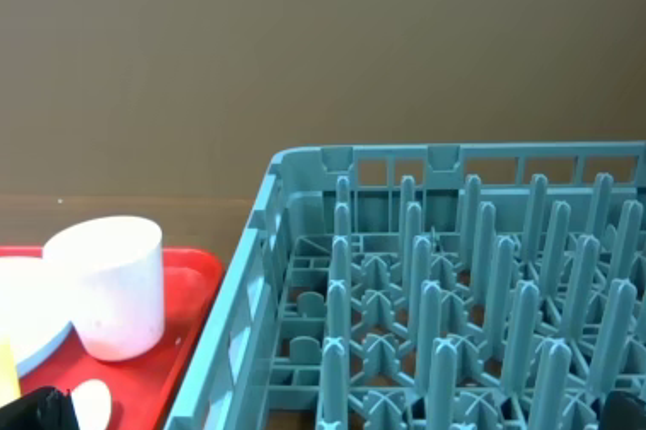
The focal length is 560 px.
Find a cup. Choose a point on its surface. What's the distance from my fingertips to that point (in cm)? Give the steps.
Where the fingertips would meet: at (331, 416), depth ≈ 9.5 cm
Cup: at (104, 251), depth ≈ 37.3 cm
Ahead = object depth − fingertip depth = 37.3 − 9.5 = 27.8 cm
Right of the fingertips ≈ -15.4 cm
Down from the fingertips ≈ -0.9 cm
Straight-line distance = √(ahead² + right² + down²) = √(27.8² + (-15.4)² + (-0.9)²) = 31.8 cm
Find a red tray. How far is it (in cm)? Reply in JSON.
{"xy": [142, 379], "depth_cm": 36.6}
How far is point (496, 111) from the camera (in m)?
0.59
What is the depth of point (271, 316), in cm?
36.5
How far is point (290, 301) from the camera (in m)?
0.44
